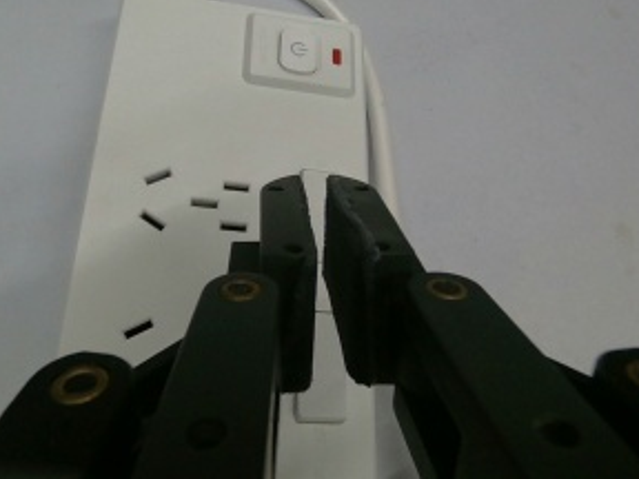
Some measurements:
- Does the switch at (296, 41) measure less than 30mm in width? Answer yes or no.
- yes
- Work out the camera-relative left/right, up/down and forward/back move that takes the switch at (296, 41) to the spot where the white power strip at (234, 111) is. I need it in mm.
- 20mm left, 26mm down, 10mm back
